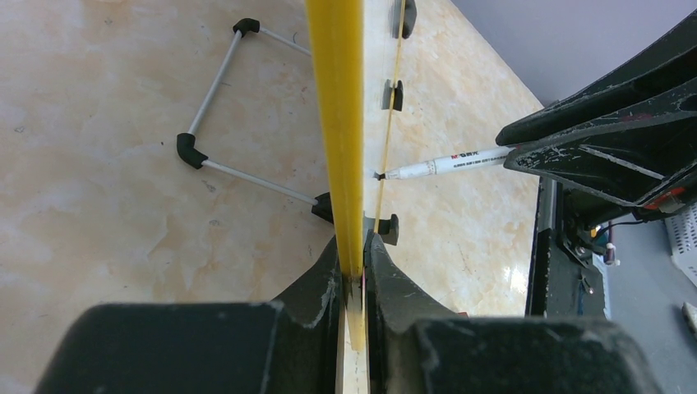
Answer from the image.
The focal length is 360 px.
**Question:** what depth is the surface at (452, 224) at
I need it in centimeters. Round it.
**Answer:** 36cm

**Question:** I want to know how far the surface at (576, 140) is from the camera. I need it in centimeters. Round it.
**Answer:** 18cm

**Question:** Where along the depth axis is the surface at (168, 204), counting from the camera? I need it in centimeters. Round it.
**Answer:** 21cm

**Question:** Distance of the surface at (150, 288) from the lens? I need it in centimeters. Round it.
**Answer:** 19cm

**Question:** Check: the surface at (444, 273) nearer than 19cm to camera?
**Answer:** nope

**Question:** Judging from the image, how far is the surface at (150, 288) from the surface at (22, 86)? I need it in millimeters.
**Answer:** 134mm

